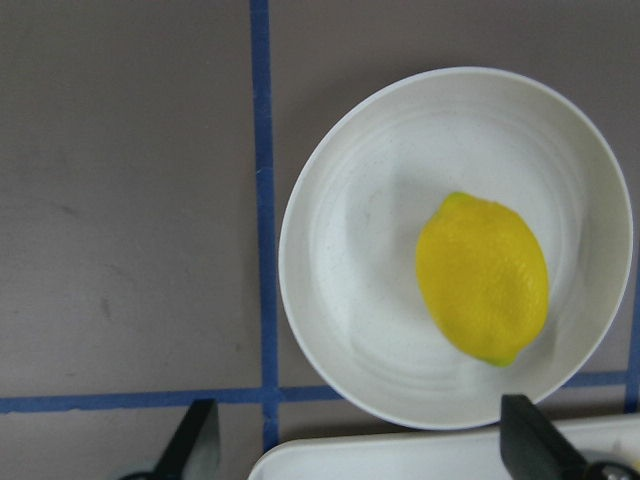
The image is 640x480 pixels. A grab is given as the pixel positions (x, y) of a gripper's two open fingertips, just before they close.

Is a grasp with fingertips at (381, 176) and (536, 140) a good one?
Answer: No

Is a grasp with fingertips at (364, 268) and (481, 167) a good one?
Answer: No

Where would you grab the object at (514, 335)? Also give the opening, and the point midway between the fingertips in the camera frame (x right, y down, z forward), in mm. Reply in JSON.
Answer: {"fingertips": [[413, 331], [539, 218]], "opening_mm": 87, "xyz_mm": [80, 18, 243]}

